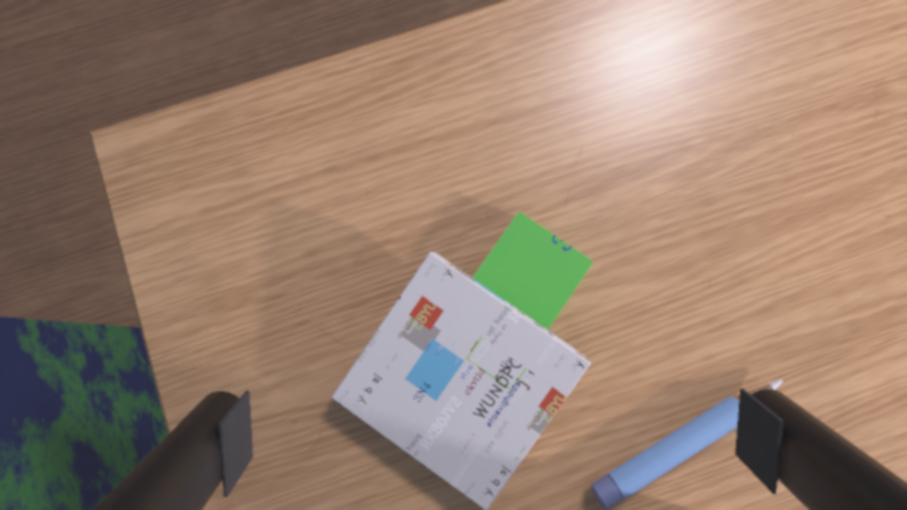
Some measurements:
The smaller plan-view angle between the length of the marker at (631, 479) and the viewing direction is 58 deg.
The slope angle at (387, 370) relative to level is 11 deg.
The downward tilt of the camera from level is 81 deg.
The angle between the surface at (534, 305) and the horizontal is 0 deg.
